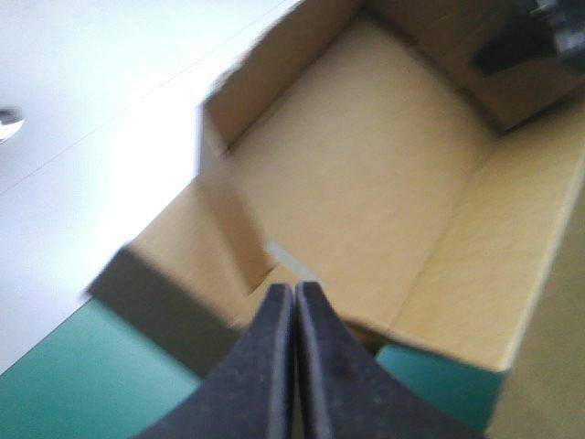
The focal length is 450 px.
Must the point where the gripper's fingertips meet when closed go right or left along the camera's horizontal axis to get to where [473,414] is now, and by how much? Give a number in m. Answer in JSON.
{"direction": "right", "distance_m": 0.192}

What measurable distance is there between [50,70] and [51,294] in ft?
1.218

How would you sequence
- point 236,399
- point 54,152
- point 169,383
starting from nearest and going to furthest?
point 236,399 < point 169,383 < point 54,152

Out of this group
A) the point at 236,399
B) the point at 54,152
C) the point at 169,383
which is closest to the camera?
the point at 236,399

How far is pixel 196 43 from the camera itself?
0.890 metres

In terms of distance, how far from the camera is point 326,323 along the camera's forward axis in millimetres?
93

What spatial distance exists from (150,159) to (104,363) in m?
0.339

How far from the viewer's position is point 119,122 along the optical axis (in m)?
0.784

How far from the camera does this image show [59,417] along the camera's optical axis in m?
0.549

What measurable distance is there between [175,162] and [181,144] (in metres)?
0.036

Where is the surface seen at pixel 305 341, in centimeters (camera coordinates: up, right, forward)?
(-2.8, 0.3, 8.9)

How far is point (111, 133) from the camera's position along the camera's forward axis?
77.2 centimetres

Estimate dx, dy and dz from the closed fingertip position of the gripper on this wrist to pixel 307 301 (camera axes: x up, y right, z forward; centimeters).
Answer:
(0.8, 0.3, -1.7)

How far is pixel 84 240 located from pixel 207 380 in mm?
698

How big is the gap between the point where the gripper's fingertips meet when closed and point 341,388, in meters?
0.050

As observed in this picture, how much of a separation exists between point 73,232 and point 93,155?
0.439 ft

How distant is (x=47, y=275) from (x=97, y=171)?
0.178m

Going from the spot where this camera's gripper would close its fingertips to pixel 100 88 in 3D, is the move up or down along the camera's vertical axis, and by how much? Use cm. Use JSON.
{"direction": "up", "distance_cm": 22.0}

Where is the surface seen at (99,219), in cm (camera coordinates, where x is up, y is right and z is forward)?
(-3.5, -30.0, 72.0)

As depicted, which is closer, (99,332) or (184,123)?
(99,332)

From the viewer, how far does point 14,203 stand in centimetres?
68.8

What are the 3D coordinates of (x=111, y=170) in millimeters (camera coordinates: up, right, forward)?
(44, -292, 751)

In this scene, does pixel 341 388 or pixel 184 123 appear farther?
pixel 184 123

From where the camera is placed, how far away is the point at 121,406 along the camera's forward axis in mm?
545

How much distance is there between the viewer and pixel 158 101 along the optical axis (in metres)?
0.825

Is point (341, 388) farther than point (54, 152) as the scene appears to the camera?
No

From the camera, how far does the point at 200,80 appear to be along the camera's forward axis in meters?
0.872
